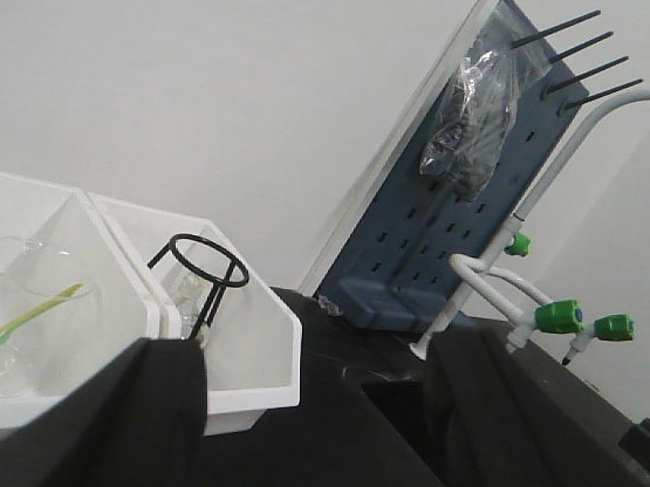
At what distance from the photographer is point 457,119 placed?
0.826 meters

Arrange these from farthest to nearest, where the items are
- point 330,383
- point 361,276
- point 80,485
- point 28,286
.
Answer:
point 361,276
point 330,383
point 28,286
point 80,485

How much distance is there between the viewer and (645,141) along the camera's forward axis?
141.1 cm

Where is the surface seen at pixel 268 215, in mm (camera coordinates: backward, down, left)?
(-848, -40, 83)

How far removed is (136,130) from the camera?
0.643 metres

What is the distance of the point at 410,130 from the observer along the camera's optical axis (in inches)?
33.32

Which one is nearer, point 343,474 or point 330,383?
point 343,474

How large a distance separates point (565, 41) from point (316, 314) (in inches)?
24.28

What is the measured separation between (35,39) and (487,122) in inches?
23.69

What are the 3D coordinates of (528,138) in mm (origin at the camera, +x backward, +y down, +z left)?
(-1030, -186, -361)

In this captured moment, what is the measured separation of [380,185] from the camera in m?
0.872

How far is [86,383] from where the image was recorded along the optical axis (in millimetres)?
94

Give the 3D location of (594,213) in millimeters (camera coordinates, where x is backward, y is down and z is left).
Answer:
(-1480, -76, -680)

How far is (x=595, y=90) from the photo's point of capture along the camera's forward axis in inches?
43.37

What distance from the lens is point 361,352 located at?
88.3cm

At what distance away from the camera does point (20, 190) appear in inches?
20.44

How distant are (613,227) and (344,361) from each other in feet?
3.078

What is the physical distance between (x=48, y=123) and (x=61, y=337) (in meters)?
0.246

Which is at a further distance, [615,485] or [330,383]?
[330,383]

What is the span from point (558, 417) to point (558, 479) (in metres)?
0.015

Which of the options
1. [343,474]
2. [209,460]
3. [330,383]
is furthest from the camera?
[330,383]

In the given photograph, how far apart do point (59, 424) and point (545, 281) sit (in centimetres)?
159.7

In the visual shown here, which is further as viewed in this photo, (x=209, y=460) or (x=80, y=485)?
(x=209, y=460)
